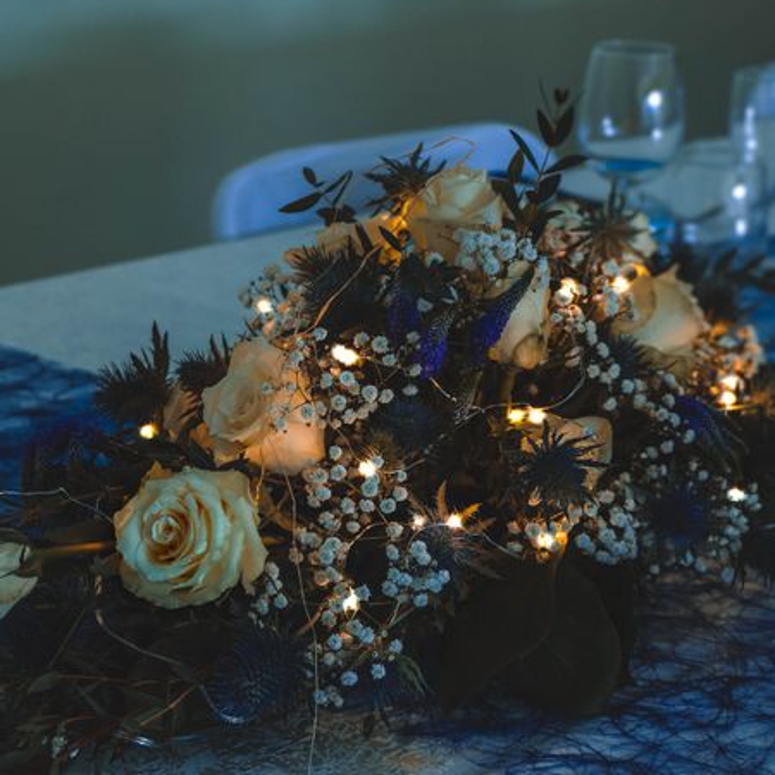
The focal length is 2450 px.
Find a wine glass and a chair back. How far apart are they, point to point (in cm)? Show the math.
Wine glass: pixel (631, 109), depth ≈ 186.5 cm
Chair back: pixel (355, 155), depth ≈ 210.7 cm
Difference in the image plane ≈ 21.7 cm
Depth difference = 210.7 − 186.5 = 24.2 cm
Straight-line distance = √(difference in the image plane² + depth difference²) = √(21.7² + 24.2²) = 32.5 cm
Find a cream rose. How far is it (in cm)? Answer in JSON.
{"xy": [188, 536], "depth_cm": 116.1}
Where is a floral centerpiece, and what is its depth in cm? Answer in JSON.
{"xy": [391, 477], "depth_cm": 121.4}
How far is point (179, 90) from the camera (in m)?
3.06
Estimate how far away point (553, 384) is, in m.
1.28
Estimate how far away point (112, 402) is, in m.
1.28
